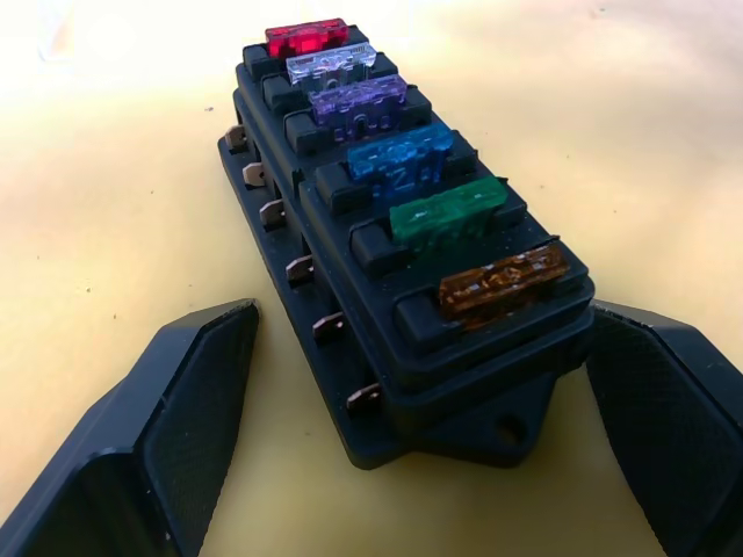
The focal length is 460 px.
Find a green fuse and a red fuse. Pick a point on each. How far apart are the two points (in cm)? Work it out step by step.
Green fuse: pixel (434, 223), depth ≈ 7.7 cm
Red fuse: pixel (290, 41), depth ≈ 11.3 cm
Offset across the image ≈ 5.9 cm
Depth offset = 11.3 − 7.7 = 3.6 cm
Total distance = √(offset across the image² + depth offset²) = √(5.9² + 3.6²) = 6.9 cm
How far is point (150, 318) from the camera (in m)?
0.103
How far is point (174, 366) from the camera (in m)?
0.066
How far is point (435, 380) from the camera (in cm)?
7.2
